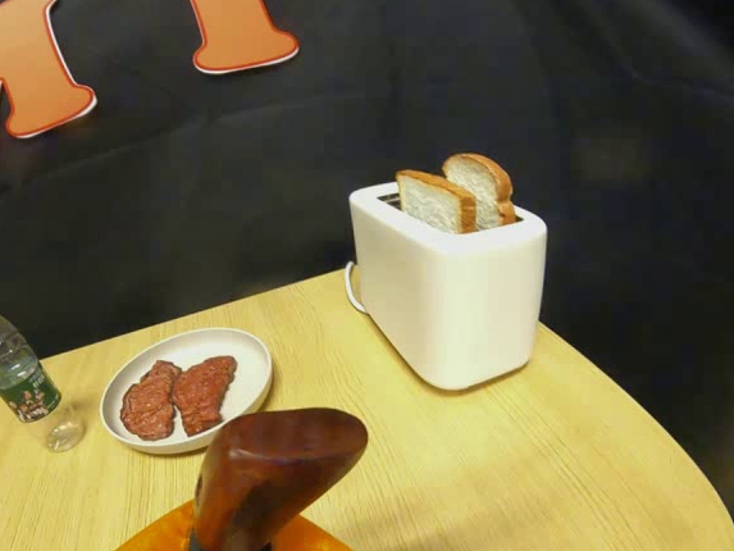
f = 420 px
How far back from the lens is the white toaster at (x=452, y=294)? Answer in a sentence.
It's about 30.5 centimeters away.
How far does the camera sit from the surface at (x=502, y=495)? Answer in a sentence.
The depth is 25.1 centimeters.
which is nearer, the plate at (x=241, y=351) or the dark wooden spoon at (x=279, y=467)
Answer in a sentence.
It looks like the dark wooden spoon is nearer.
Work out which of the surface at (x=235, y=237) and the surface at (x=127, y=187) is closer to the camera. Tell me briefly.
Should be the surface at (x=127, y=187).
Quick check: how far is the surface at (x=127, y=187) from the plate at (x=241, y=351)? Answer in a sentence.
They're about 33.2 centimeters apart.
